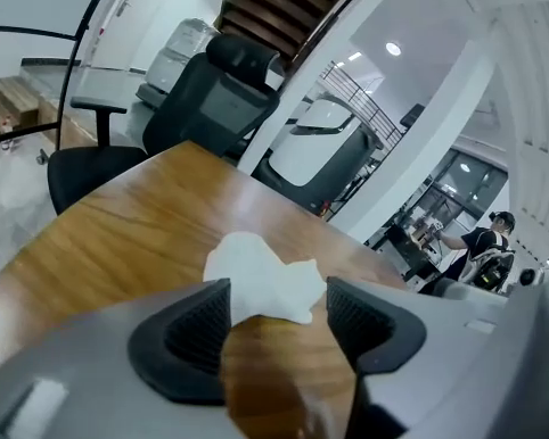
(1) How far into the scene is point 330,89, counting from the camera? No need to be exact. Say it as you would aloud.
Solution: one hundred ninety-five inches
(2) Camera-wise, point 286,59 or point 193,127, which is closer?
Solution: point 193,127
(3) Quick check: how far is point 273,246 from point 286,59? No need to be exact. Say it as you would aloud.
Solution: one hundred eight inches
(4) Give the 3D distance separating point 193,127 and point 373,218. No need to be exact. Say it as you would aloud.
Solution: forty-seven inches
